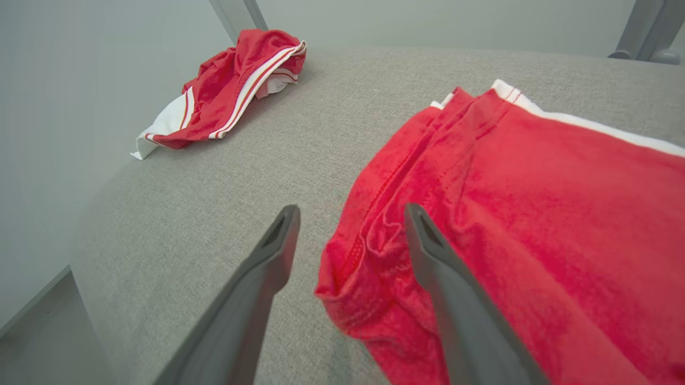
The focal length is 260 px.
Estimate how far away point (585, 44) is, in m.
0.433
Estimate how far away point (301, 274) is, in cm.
17.6
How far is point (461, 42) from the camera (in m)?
0.549
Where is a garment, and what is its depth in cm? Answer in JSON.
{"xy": [248, 71], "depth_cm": 29.7}
